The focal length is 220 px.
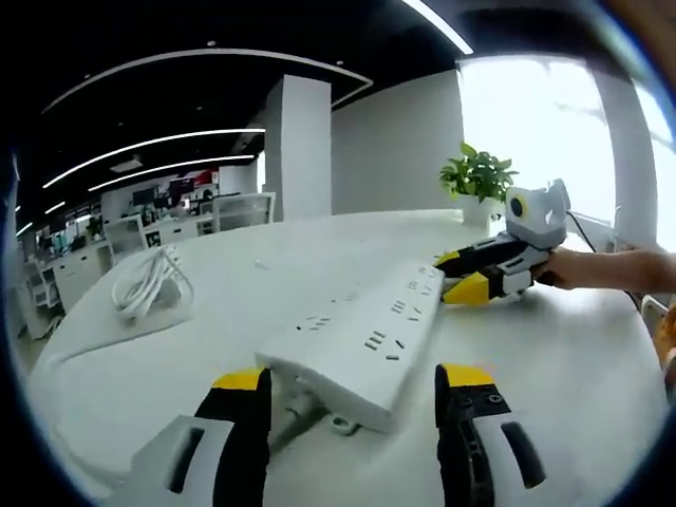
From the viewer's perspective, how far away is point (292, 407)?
0.10 meters

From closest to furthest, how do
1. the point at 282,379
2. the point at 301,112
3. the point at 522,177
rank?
the point at 282,379
the point at 522,177
the point at 301,112

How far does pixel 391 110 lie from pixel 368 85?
57.7 cm

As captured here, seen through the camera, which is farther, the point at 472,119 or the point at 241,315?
the point at 472,119

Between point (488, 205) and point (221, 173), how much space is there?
5.13m

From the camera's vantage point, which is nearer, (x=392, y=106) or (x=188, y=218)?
(x=188, y=218)

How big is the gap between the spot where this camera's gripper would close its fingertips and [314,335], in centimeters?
2.2

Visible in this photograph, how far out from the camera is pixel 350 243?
50.5 centimetres

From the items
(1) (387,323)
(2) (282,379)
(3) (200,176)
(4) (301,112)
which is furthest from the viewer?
(3) (200,176)

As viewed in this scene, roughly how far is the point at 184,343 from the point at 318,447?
0.15 m

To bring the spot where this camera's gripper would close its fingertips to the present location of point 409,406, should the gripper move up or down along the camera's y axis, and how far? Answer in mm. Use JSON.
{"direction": "down", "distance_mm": 32}

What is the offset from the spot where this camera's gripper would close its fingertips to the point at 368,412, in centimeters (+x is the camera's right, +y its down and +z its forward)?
(1.3, 2.1, -3.2)

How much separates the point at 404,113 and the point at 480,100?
3.316 feet

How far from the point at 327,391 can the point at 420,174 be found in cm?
270.4

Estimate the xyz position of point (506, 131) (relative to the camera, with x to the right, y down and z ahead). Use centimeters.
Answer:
(159.7, -135.3, 150.9)

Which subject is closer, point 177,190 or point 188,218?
point 188,218

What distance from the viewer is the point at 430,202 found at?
2401 millimetres

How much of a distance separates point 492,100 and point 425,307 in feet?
8.64

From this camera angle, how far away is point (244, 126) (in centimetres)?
370.2

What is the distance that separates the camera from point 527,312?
0.611 ft

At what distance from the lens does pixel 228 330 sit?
18.5 centimetres

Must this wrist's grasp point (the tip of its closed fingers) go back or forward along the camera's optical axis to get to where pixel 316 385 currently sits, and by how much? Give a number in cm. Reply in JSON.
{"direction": "back", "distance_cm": 2.1}

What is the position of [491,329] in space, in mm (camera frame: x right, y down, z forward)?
(134, 59, 171)

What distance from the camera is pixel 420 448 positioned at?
80 millimetres

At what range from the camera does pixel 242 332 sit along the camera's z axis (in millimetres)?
183

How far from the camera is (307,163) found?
2.64 metres

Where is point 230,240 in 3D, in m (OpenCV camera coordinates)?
(-0.358, -0.079, 0.615)
